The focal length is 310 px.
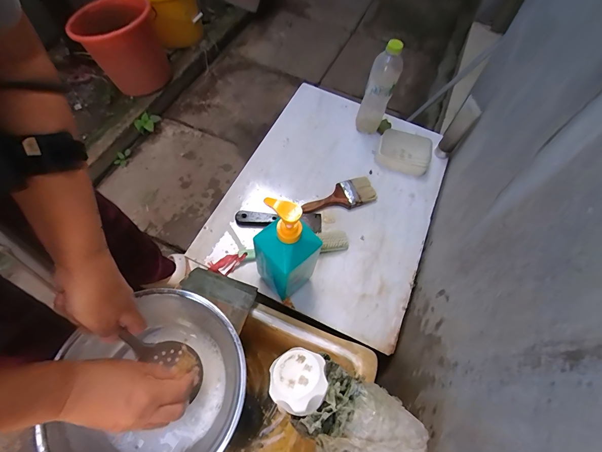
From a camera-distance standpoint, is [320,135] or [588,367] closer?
[588,367]

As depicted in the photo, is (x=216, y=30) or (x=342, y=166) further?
(x=216, y=30)

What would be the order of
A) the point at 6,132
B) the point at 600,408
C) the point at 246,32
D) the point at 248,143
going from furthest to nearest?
the point at 246,32 > the point at 248,143 > the point at 6,132 > the point at 600,408

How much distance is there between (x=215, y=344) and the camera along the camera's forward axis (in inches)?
19.39

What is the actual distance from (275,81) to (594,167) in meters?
1.390

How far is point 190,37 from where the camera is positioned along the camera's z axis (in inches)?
57.07

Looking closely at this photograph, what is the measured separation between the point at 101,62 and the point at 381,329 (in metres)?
1.429

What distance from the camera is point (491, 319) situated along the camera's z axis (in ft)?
0.996

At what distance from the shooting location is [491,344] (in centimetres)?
28.6

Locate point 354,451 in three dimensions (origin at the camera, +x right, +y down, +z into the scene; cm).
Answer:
(3.6, 15.4, 21.1)

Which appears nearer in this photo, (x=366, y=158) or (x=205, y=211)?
(x=366, y=158)

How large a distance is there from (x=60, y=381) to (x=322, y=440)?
0.281m

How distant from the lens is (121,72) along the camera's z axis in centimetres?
127.7

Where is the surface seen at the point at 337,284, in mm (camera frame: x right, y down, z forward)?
(74, 119, 632)

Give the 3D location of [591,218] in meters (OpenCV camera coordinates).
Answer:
(0.212, -0.006, 0.226)

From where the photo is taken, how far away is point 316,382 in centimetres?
22.1

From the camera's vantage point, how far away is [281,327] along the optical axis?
1.775 ft

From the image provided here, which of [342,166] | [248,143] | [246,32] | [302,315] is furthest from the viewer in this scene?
[246,32]

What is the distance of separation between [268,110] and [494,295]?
119.6 cm

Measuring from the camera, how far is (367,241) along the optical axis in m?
0.681

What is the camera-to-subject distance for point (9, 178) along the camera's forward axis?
0.271 m

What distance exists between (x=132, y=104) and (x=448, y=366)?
1.435m

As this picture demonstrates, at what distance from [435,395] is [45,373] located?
421 mm
